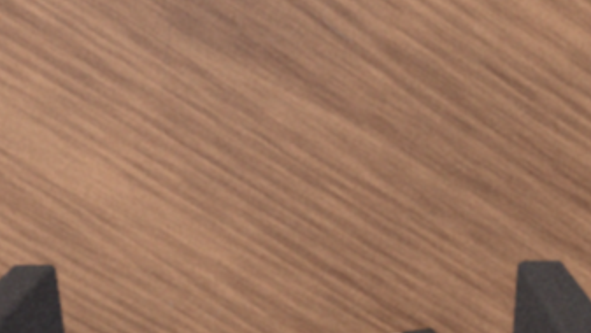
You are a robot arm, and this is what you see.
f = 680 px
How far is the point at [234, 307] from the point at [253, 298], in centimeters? 0.6 centimeters.
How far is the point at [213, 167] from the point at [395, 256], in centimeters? 5.4 centimeters.
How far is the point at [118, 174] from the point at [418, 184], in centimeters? 7.8 centimeters.
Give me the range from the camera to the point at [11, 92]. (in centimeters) 17.4 centimeters.
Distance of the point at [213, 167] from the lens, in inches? 7.0 inches.
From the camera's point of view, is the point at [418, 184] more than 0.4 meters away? No.
